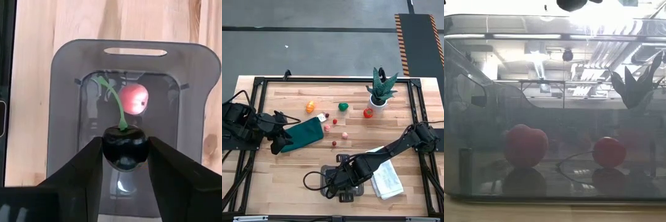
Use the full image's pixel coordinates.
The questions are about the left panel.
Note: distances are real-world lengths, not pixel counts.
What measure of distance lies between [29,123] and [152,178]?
0.645 ft

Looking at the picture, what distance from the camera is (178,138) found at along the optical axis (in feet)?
0.787

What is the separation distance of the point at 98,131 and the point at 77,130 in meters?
0.025

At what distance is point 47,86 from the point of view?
247 mm

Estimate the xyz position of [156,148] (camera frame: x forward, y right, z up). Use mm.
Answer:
(88, 20, -16)

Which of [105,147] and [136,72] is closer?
[105,147]

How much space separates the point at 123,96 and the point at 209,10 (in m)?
0.153

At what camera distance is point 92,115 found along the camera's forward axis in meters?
0.242

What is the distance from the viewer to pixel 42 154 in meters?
0.247

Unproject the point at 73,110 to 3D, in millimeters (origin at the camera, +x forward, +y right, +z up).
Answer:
(243, -45, 1)

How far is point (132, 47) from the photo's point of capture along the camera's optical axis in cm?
17.4

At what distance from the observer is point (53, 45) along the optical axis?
0.247 metres

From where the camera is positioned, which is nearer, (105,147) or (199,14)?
(105,147)

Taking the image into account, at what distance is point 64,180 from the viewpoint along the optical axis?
0.062 m

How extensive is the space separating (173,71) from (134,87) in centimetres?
4.9

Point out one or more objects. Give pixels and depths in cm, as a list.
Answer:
- dark cherry [125, 147]: 9.8 cm
- pink fruit [134, 98]: 21.2 cm

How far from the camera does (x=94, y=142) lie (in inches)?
3.87
